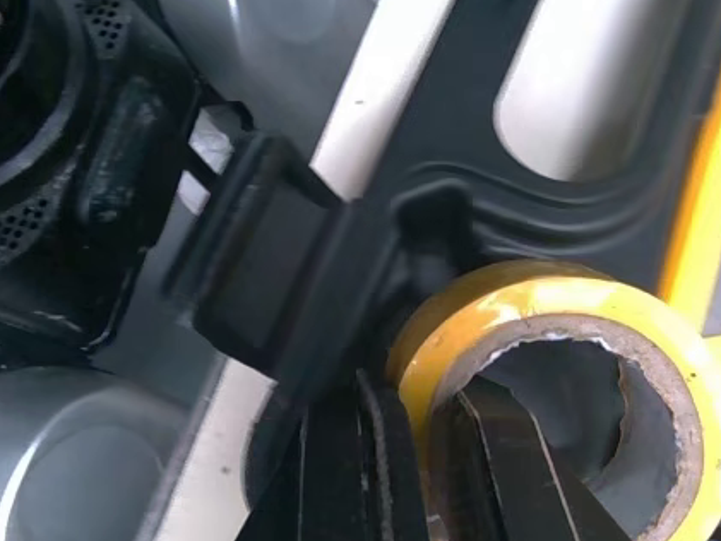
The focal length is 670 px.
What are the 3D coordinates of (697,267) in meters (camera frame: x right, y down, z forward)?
(0.059, 0.000, 0.118)

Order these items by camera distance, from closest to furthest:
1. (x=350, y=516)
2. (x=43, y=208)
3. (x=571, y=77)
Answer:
(x=350, y=516) → (x=571, y=77) → (x=43, y=208)

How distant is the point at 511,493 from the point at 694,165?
8.6 centimetres

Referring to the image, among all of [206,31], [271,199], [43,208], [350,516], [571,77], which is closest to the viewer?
[350,516]

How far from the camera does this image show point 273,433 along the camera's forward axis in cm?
10.5

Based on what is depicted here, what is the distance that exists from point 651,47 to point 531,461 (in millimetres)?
104

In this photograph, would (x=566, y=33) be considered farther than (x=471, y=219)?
Yes

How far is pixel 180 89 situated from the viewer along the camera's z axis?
25.0cm

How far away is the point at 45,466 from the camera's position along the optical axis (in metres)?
0.224

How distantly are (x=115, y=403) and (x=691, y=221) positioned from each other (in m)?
0.201

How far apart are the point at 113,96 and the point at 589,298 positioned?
7.13 inches

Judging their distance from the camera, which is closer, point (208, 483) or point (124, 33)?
point (208, 483)

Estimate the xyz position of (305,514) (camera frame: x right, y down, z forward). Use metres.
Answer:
(-0.005, 0.023, 0.063)

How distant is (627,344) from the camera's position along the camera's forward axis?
0.087 meters

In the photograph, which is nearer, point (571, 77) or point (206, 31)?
point (571, 77)

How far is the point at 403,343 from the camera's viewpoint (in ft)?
0.312

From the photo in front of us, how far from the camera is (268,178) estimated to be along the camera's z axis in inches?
3.87

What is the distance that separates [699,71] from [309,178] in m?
0.077

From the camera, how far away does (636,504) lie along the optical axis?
0.092 m

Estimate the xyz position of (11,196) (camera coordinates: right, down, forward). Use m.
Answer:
(-0.102, -0.021, 0.198)

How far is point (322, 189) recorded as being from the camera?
0.355ft

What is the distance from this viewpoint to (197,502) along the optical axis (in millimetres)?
119
